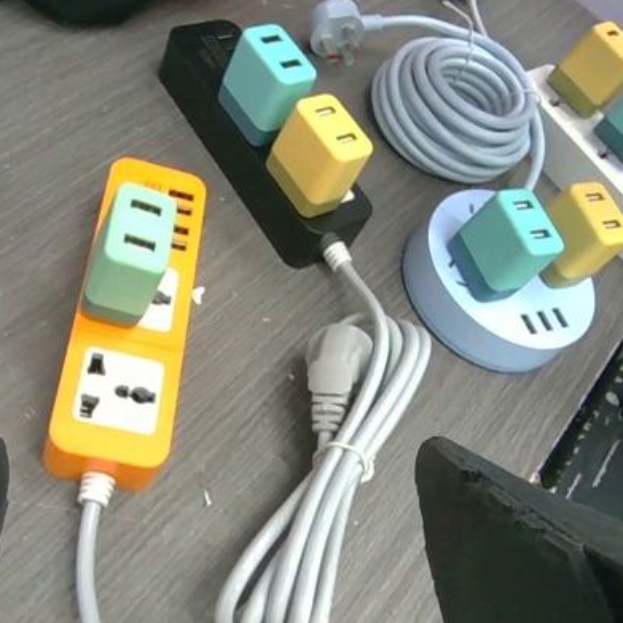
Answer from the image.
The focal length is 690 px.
Which of the orange socket strip or the green plug would a wiper moving downward from the image's top border reach sooner?
Answer: The green plug
Zoomed in at the top of this image and scrolling down, which of the green plug or the orange socket strip comes into view first?
Answer: The green plug
Is the orange socket strip lost if only the right half of the frame is kept?
Answer: Yes
Which way should the wrist camera pan, right or left, to push the green plug out of the image soonest?
Answer: Right
If you faced the camera, which of your ears, left or right, would be nearer to the orange socket strip?
Answer: Right
